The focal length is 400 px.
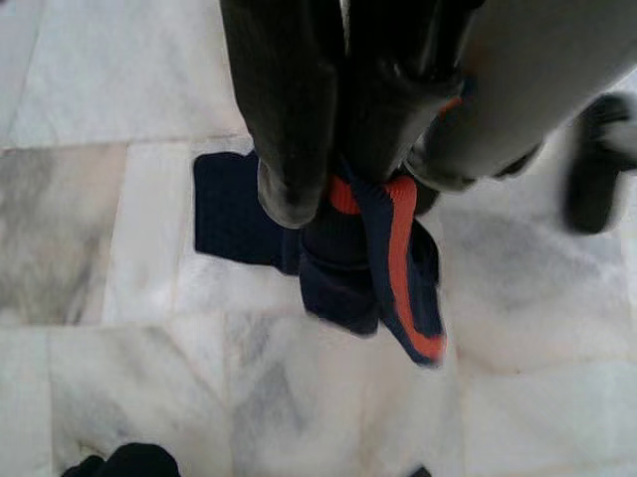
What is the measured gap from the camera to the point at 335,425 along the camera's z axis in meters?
0.565

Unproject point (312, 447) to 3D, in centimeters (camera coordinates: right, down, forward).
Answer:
(-1.2, 29.9, 56.8)

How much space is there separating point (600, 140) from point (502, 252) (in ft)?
0.656

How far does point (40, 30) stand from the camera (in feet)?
2.193

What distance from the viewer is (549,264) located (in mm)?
553

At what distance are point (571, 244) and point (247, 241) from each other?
463 mm

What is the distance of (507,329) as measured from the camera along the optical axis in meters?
0.549

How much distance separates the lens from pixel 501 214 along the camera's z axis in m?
0.566

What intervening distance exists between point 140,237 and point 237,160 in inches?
7.69

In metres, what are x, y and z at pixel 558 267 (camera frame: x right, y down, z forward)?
(0.334, 0.038, 0.552)

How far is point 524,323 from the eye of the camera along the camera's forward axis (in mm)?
548

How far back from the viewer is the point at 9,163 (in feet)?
2.158

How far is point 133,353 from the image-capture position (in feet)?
1.997

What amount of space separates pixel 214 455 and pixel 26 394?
1.068 feet

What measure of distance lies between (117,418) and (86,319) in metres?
0.163

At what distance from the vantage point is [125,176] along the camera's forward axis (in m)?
0.627

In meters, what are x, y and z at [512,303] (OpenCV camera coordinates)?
(0.268, 0.088, 0.552)
